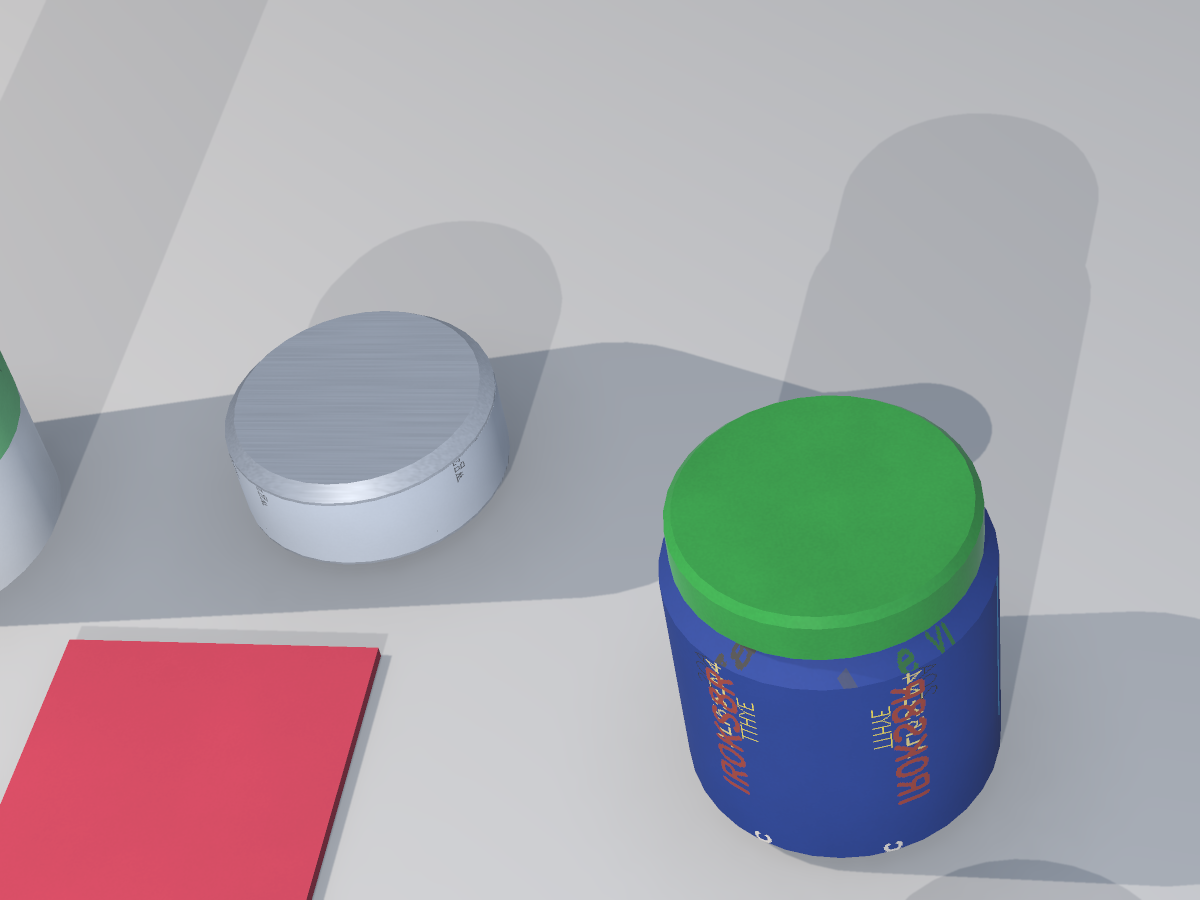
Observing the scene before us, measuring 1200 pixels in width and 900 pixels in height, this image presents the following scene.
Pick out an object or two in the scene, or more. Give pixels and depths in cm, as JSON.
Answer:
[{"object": "jar", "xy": [834, 624], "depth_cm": 47.1}]

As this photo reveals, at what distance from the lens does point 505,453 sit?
647 millimetres

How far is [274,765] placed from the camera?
58.0cm

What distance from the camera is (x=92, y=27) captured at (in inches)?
34.67

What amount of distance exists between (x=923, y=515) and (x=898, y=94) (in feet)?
1.035

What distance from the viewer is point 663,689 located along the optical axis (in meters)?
0.584

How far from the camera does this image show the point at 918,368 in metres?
0.661

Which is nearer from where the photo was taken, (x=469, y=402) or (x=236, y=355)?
(x=469, y=402)

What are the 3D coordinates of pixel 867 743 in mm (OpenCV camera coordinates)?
(64, 70, 496)

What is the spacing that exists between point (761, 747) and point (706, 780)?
0.138 feet

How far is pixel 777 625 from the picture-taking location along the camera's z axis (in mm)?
474

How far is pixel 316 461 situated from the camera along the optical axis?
61.9 centimetres

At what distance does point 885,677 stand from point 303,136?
40.7cm

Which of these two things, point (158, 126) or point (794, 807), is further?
point (158, 126)

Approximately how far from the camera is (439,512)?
62.4cm

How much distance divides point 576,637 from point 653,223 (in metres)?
0.189

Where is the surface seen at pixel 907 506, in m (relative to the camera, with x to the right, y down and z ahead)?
(0.073, 0.013, 0.491)
